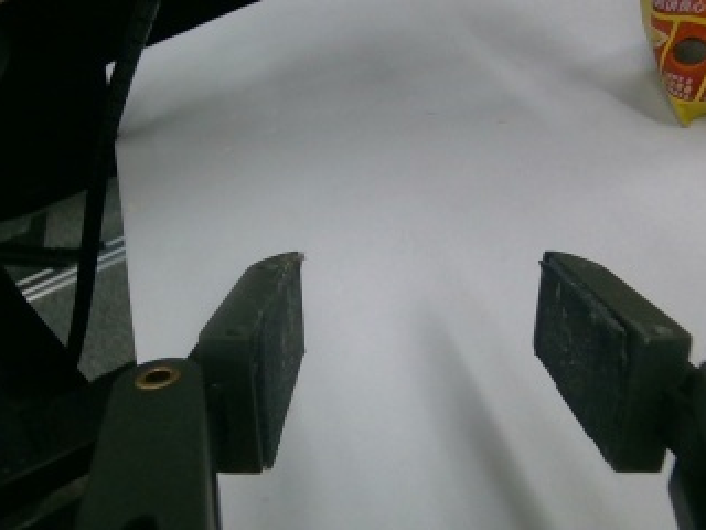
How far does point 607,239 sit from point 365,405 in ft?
0.35

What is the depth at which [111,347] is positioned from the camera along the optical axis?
106.2 centimetres

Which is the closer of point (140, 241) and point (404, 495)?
point (404, 495)

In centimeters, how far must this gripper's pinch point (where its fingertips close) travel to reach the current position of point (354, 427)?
6.5

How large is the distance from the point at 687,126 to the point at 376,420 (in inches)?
6.89

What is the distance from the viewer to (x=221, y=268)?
0.21m

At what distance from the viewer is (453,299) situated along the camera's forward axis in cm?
17.3

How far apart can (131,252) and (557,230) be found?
0.19 m

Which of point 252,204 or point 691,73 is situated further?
point 252,204

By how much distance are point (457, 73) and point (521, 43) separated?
4.0cm

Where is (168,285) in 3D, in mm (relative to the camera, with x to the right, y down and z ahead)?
(-79, 9, 211)

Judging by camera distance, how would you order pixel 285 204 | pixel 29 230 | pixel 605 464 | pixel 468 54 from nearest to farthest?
pixel 605 464 < pixel 285 204 < pixel 468 54 < pixel 29 230

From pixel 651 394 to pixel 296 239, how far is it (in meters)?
0.16

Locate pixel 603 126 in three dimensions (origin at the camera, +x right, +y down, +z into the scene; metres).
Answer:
(0.110, -0.061, 0.203)

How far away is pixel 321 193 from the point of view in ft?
0.72

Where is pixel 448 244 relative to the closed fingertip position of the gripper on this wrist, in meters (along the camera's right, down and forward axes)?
(0.022, -0.015, 0.076)

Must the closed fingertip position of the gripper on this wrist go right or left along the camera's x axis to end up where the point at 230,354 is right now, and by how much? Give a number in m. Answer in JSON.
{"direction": "left", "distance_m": 0.033}

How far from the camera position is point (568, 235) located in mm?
176

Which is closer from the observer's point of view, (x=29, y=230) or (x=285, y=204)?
(x=285, y=204)

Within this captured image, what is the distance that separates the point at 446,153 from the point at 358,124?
5.1cm

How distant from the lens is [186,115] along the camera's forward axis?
28.1 centimetres

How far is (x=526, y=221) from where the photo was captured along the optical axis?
7.24 inches

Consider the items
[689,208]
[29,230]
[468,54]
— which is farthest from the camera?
[29,230]

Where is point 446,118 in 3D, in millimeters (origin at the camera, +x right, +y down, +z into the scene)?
(46, -71, 230)

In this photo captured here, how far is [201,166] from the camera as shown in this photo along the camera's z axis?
9.90 inches

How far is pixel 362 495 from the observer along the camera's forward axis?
143 millimetres

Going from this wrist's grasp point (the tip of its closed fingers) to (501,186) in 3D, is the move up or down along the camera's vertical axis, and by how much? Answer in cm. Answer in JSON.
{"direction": "up", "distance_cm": 3.9}
